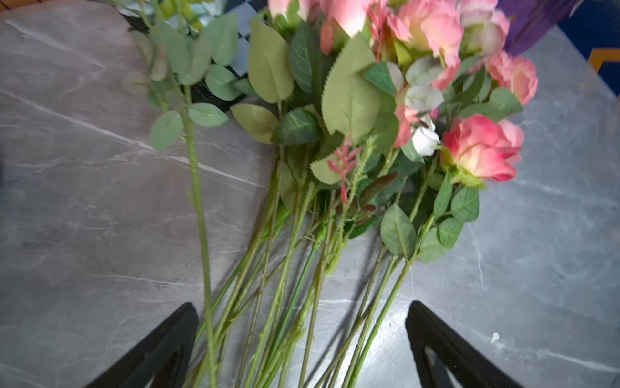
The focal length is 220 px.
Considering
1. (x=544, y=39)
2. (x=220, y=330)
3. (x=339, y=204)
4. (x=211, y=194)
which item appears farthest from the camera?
(x=544, y=39)

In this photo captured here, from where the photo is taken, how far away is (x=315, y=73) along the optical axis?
0.180 m

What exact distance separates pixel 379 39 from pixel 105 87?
301 mm

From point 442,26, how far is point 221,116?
7.36 inches

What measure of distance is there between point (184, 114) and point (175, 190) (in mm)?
93

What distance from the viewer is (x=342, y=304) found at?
234 millimetres

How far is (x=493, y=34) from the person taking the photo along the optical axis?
0.210 meters

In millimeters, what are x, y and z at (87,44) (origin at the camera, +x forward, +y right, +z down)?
(261, -260, -165)

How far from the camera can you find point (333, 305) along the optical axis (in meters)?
0.233

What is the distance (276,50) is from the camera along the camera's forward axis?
197mm

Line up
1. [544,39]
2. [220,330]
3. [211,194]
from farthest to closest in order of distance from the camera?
1. [544,39]
2. [211,194]
3. [220,330]

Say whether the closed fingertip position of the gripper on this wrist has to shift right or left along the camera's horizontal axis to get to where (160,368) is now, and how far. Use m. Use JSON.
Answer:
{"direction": "left", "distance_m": 0.046}

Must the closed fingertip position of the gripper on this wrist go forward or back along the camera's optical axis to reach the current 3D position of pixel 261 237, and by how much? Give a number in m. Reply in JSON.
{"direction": "forward", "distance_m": 0.122}

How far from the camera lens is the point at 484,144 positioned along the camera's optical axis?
0.221 m

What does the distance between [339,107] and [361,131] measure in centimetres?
2.5

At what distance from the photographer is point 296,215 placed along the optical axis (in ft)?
0.677

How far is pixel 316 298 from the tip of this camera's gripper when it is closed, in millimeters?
93

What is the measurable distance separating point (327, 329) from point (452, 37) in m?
0.266

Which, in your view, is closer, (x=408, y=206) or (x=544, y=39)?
(x=408, y=206)

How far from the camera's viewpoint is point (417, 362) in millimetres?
90

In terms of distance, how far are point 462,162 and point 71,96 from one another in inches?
17.21

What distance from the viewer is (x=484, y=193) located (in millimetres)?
296

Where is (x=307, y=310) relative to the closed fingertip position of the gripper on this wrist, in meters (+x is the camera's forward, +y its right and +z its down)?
(0.123, 0.004, 0.062)

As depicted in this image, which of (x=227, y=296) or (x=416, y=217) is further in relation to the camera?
(x=416, y=217)

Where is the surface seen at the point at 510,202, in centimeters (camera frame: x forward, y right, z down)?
(29.9, 28.5, 1.6)

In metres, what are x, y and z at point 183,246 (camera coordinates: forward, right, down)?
(0.224, -0.124, 0.054)
